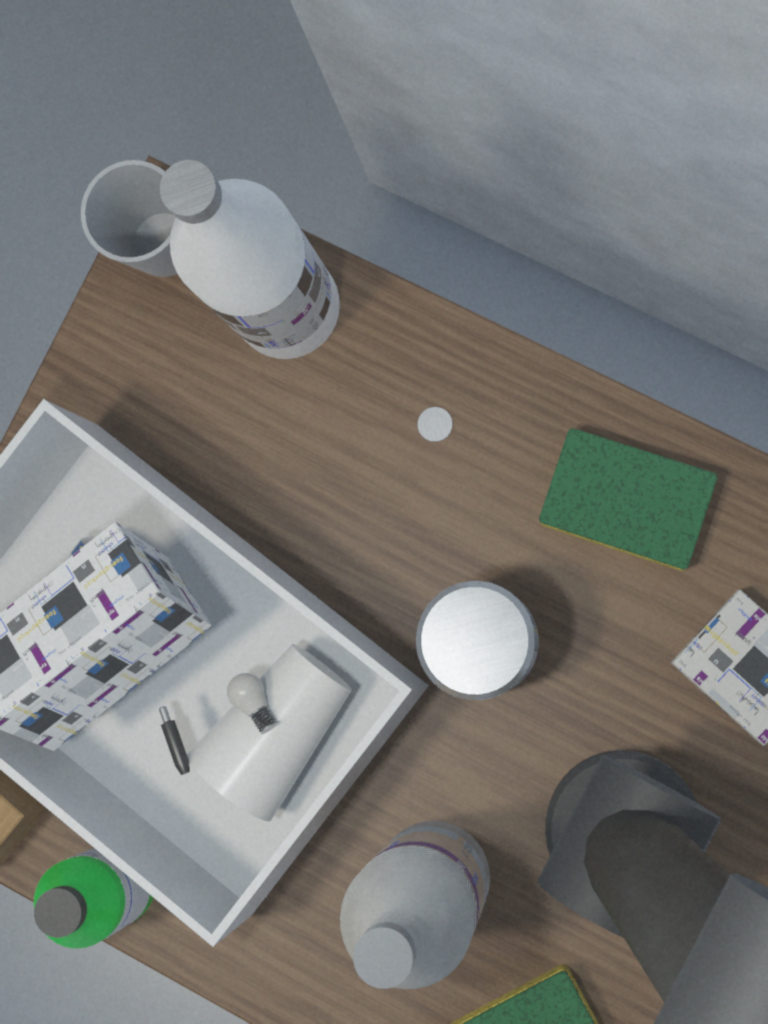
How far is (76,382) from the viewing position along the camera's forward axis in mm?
1185

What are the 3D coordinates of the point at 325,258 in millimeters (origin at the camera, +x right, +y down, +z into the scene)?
(-41, -179, 1172)

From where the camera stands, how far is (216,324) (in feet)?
3.86

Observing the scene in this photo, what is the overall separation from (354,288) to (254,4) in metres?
0.86

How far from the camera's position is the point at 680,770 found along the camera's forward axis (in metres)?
1.11

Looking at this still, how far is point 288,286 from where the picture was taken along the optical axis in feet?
3.30

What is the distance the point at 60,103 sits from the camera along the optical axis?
192.0cm

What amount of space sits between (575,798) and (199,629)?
0.886ft

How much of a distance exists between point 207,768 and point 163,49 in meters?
1.10

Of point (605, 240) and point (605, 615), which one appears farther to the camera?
point (605, 240)

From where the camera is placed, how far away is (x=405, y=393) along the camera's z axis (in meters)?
1.16

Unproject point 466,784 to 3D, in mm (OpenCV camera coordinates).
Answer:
(56, 186, 1129)

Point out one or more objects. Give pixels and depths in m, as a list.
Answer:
- bottle (415, 906): 0.897 m
- sponge (627, 499): 1.106 m

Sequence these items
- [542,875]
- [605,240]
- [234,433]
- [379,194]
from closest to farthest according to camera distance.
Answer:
[542,875] < [234,433] < [605,240] < [379,194]

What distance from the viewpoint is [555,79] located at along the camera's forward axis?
121.4cm

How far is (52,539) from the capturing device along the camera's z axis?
1.17 metres

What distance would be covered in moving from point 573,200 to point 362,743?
0.68m

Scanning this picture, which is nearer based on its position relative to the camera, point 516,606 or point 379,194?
point 516,606
